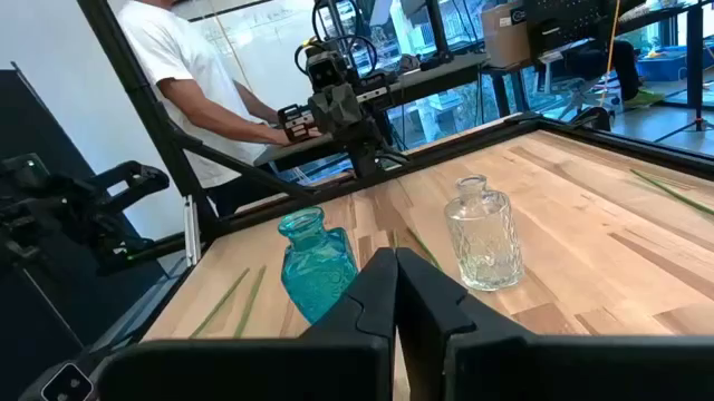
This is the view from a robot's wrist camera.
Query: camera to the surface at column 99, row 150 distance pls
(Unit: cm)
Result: Somewhere near 266.8 centimetres.
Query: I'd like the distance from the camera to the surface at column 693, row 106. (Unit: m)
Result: 2.703 metres or so.
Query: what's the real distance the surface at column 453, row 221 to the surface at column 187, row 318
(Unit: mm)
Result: My estimate is 394 millimetres.
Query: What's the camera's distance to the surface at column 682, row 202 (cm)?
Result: About 38.4 centimetres from the camera.
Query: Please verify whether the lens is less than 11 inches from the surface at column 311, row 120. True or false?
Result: False.
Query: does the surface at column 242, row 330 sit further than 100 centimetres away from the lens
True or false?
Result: False.
